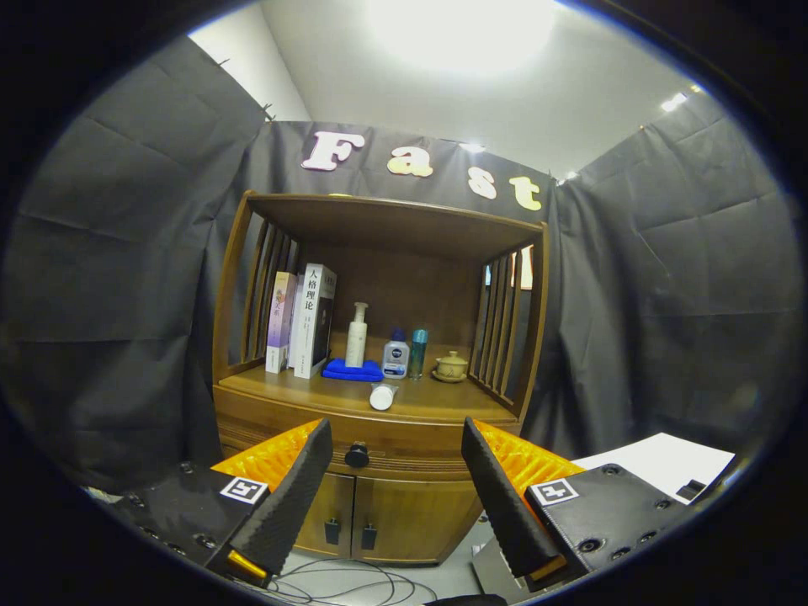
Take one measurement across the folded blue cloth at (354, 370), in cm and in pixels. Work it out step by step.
Real size ~ 13.0 cm
Edge pixels: (324, 368), (382, 372)
Apparent size = sqrt((382 - 324)**2 + (372 - 368)**2) = 58 px
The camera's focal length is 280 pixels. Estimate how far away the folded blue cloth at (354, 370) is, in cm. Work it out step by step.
Distance = focal length * real size / apparent size = 280 * 13.0 / 58 = 62.8 cm
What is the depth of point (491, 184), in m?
1.35
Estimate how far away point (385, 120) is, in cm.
133.4
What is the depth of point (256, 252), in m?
0.50
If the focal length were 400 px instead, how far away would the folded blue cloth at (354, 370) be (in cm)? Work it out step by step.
Distance = focal length * real size / apparent size = 400 * 13.0 / 58 = 89.7 cm
